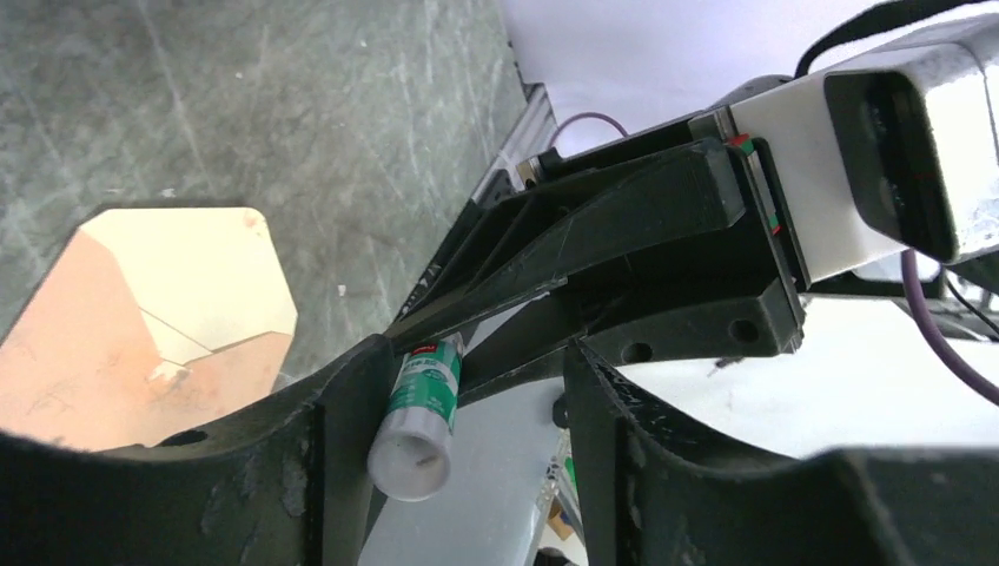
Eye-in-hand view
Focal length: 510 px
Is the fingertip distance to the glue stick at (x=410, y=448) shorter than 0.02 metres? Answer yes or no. no
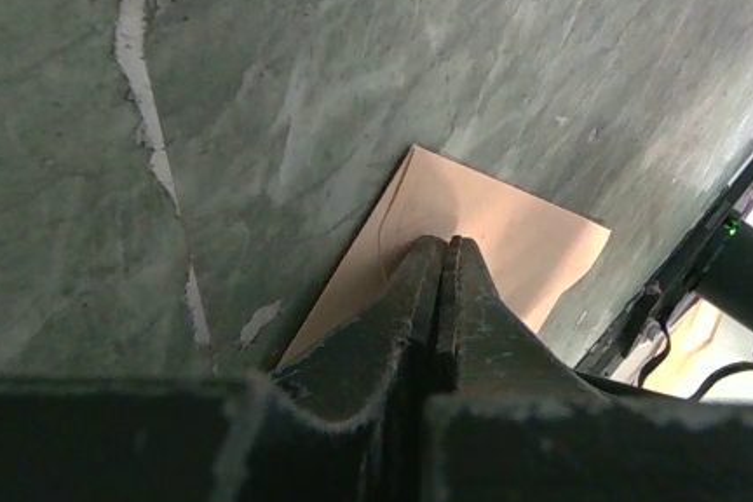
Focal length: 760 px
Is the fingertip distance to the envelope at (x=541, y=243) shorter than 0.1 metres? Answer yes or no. yes
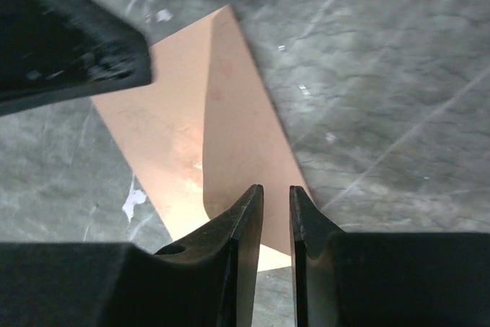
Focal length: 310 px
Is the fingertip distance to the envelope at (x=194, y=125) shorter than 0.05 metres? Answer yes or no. no
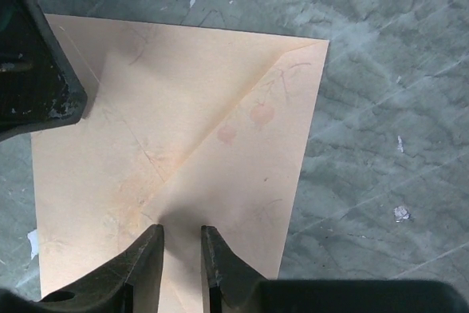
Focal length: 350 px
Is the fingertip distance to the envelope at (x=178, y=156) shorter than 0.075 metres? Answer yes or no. yes
